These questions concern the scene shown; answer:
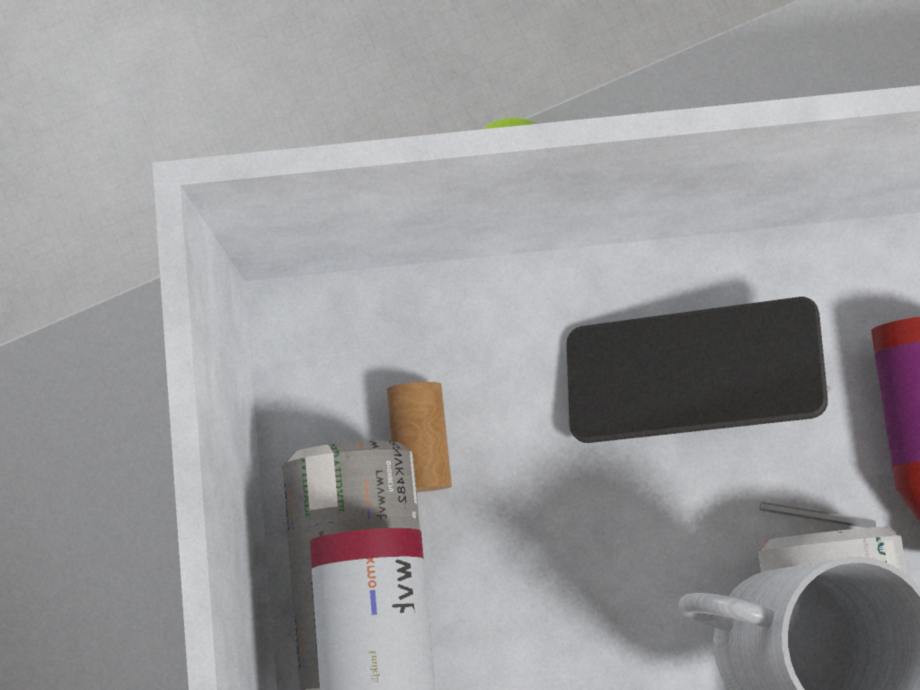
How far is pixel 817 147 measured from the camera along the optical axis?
2.602 ft

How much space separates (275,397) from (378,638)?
0.225m

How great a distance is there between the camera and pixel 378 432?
939 mm

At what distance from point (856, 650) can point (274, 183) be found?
403 millimetres

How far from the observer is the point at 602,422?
0.915m

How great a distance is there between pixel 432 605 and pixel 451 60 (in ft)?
3.225

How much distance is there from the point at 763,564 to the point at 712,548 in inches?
2.04

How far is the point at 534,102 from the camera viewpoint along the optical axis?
176.1cm

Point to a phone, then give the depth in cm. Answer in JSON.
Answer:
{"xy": [696, 371], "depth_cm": 90.5}

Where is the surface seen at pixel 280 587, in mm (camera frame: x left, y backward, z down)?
(110, -922, 148)

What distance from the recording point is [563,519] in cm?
92.9

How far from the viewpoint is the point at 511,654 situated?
91.5 centimetres

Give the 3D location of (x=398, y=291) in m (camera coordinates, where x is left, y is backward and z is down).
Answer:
(0.039, -0.955, -0.034)

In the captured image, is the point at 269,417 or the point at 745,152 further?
the point at 269,417

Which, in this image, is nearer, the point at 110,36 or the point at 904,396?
the point at 904,396

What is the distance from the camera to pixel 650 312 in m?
0.951

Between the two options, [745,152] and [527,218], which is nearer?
[745,152]

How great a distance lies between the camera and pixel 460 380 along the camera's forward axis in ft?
3.098
